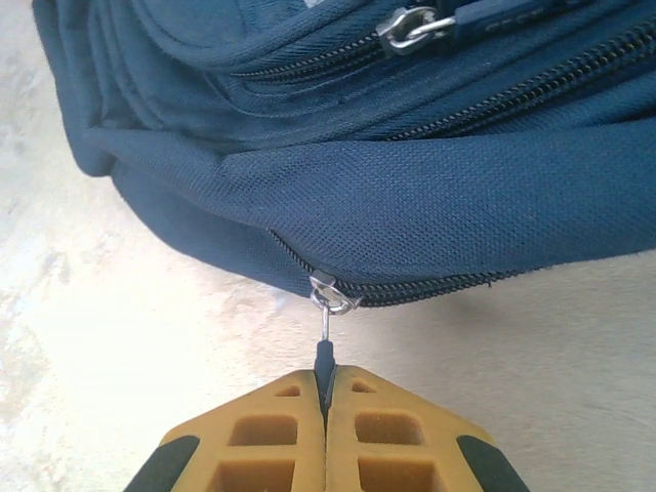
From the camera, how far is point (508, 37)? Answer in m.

0.080 m

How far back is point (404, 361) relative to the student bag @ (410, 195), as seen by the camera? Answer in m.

0.048 m

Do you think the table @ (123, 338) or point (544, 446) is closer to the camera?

point (544, 446)

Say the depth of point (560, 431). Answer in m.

0.101 m

